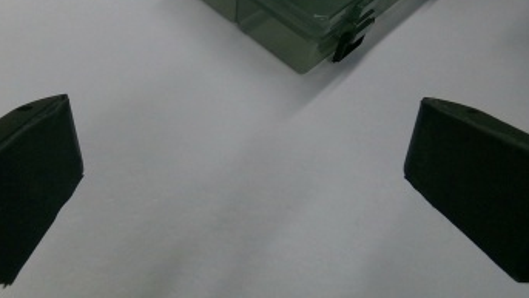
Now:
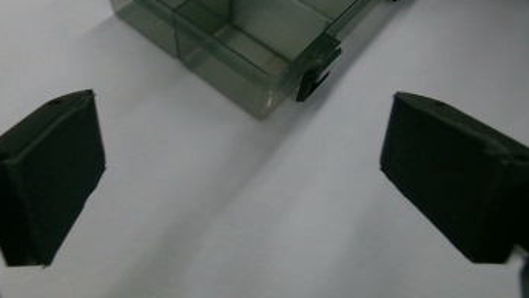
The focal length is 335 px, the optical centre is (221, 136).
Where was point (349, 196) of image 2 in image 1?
[372, 137]
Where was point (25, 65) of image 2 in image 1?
[110, 20]
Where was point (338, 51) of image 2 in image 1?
[372, 20]
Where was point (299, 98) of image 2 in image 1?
[336, 57]
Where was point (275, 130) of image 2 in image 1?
[313, 83]
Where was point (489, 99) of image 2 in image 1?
[504, 74]
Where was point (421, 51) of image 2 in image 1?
[445, 32]
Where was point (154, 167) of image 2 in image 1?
[213, 102]
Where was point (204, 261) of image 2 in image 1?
[251, 171]
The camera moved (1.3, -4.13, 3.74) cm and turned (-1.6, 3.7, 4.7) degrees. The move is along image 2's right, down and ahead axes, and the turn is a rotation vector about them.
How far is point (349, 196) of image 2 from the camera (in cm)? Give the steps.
Match in image 1: (372, 137)
Lens distortion: small
Without the rotation = (372, 137) rotated by (1.6, -3.7, -4.7) degrees = (346, 117)
Parallax in y = 117 - 196 = -79 px
Pixels from centre = 117 - 136 = -19 px
Depth = (focal length * move down - pixels from centre * move ahead) / parallax = (335 * (-4.13) - (-19) * 3.74) / (-79) = (-1383.55 - (-71.06)) / (-79) = -1312.49 / (-79) = 16.6 cm
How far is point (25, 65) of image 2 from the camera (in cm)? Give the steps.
Match in image 1: (110, 20)
Lens distortion: small
Without the rotation = (110, 20) rotated by (1.6, -3.7, -4.7) degrees = (74, 17)
Parallax in x = 74 - 25 = 49 px
Pixels from centre = 74 - 221 = -147 px
Depth = (focal length * move right - pixels from centre * move ahead) / parallax = (335 * 1.3 - (-147) * 3.74) / 49 = (435.5 - (-549.78)) / 49 = 985.28 / 49 = 20.1 cm
